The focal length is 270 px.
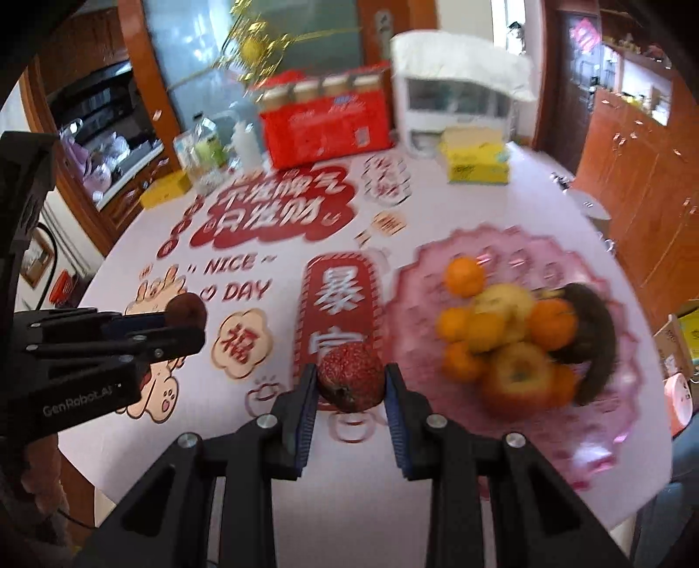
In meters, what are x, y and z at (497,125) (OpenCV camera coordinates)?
(0.308, -0.368, 0.406)

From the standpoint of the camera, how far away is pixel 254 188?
52.3 cm

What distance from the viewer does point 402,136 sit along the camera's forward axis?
518 millimetres

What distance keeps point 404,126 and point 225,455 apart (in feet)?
1.953

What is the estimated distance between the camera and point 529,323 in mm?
187

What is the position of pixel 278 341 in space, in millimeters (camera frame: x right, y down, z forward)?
(-80, 45, 289)

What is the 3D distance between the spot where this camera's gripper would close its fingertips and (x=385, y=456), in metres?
0.129

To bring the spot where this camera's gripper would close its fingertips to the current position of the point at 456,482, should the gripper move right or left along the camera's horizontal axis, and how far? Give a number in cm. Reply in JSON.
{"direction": "right", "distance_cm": 2.5}

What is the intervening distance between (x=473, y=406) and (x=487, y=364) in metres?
0.040

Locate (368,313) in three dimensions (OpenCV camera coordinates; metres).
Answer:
(0.021, 0.014, 0.296)

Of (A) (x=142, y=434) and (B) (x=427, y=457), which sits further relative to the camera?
(A) (x=142, y=434)

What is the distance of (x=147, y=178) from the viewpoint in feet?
4.055

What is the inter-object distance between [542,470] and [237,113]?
76.4 cm

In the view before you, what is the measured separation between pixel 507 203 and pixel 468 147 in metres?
0.131

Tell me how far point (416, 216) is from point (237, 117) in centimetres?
52.2

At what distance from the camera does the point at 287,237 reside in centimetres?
39.6

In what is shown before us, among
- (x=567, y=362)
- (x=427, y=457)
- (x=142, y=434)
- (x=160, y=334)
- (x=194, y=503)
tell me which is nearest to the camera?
(x=194, y=503)

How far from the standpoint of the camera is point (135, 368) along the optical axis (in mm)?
72

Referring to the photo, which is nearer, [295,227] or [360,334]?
[360,334]

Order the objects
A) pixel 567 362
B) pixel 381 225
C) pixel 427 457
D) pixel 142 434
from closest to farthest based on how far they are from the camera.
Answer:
pixel 427 457 → pixel 567 362 → pixel 142 434 → pixel 381 225

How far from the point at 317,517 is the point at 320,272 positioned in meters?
0.281

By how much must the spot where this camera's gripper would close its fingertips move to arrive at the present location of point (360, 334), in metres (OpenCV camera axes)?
(0.009, -0.001, 0.152)

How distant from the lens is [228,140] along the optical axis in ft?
1.935

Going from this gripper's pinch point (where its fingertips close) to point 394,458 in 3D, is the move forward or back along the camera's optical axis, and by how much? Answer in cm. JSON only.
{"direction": "forward", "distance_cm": 7.3}

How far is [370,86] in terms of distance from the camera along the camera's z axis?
438mm

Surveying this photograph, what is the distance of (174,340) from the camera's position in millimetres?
115
